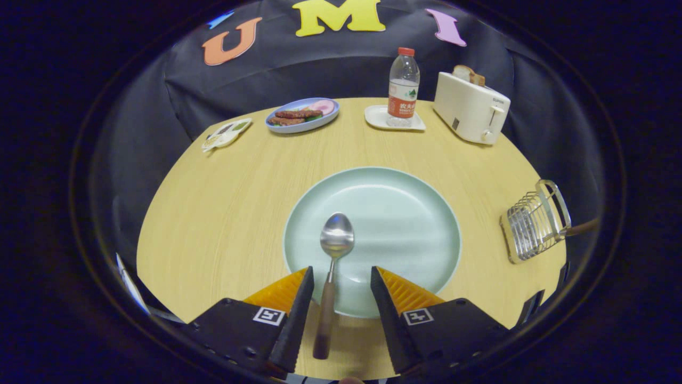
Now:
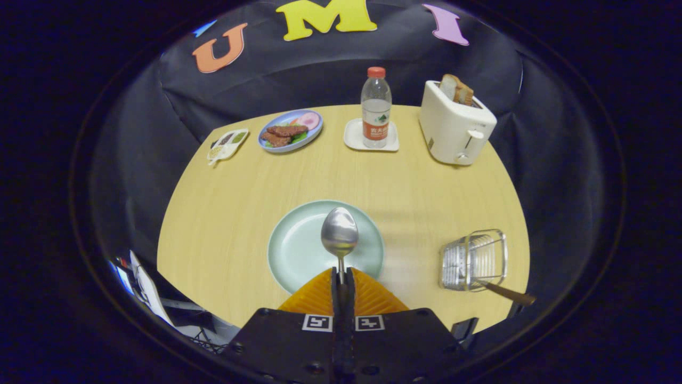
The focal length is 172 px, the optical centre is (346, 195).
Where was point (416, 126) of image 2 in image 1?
[433, 113]
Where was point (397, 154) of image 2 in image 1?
[424, 134]
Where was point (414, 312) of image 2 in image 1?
on the gripper
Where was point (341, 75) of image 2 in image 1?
[350, 70]
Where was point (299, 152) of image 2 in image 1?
[316, 132]
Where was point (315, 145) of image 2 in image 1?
[334, 125]
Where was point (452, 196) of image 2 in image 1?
[488, 170]
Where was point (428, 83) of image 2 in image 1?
[442, 73]
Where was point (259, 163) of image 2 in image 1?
[265, 146]
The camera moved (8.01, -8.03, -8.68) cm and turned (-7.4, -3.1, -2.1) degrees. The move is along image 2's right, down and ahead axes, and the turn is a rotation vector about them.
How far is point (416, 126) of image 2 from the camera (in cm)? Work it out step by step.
Same point in image 1: (433, 113)
Lens distortion: too large to triangulate
Depth by eye: about 44.4 cm
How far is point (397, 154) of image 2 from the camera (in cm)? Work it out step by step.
Same point in image 1: (424, 134)
Lens distortion: too large to triangulate
Depth by eye: about 39.0 cm
